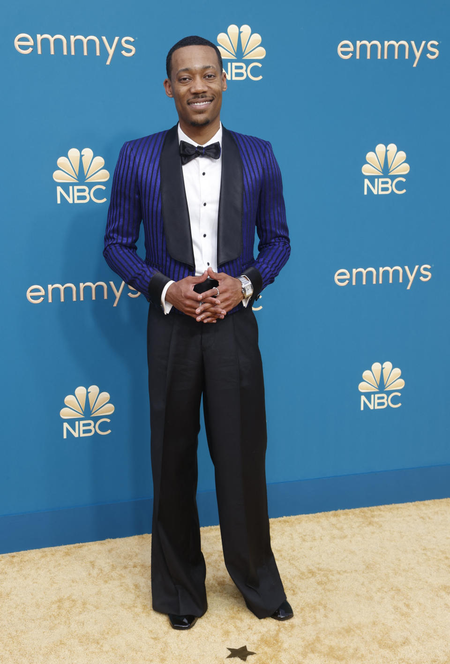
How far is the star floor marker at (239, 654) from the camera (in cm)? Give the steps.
Edges: (227, 649), (254, 654)
Real span across the line of sight ≈ 8.2 cm
Span in the image = sqrt((254 - 227)^2 + (654 - 649)^2) = 27 px
Focal length ≈ 640 px
Depth = focal length * real span / span in the image = 640 * 8.2 / 27 = 194.4 cm
